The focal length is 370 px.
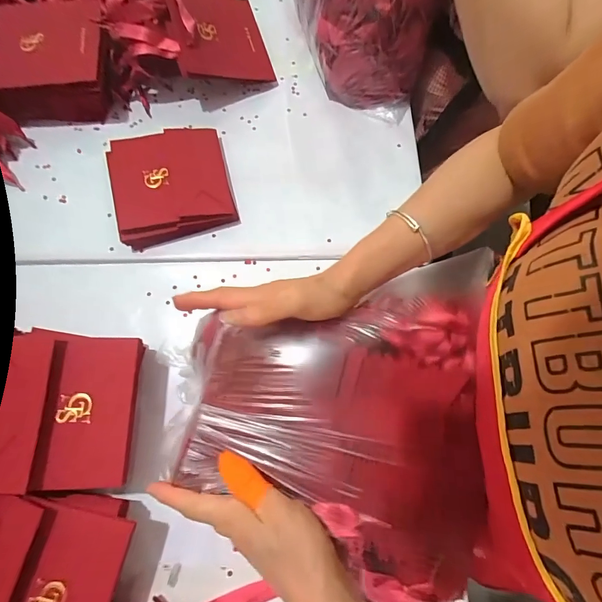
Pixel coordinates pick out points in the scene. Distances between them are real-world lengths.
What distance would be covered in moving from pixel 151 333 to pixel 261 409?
23.1 cm

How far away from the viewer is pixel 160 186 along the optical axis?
0.467 m

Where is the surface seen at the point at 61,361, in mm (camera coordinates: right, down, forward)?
(-238, 60, 369)

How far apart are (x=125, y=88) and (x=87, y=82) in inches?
2.44

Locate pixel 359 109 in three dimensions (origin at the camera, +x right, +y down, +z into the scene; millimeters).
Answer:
(88, -286, 545)

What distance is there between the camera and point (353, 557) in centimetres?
25.6

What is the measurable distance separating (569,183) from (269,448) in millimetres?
246

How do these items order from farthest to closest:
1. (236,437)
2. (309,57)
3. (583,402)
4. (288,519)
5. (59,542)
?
(309,57)
(59,542)
(236,437)
(288,519)
(583,402)

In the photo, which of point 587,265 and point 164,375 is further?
point 164,375

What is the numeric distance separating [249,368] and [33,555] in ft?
0.852

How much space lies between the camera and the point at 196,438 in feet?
0.918

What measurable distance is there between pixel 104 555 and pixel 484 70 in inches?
22.42

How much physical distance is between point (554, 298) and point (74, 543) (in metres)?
0.415

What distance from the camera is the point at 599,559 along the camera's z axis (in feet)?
0.418

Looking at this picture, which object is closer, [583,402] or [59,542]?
[583,402]

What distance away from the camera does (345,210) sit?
494mm

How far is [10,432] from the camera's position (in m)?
0.350

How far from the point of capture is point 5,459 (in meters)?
0.340

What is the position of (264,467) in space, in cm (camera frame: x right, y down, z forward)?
(-2.6, 11.9, 26.5)

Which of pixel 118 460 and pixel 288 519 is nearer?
pixel 288 519

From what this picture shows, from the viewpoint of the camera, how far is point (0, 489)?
1.083 feet

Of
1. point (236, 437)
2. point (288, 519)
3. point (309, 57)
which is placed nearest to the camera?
point (288, 519)

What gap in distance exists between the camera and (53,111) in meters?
0.499
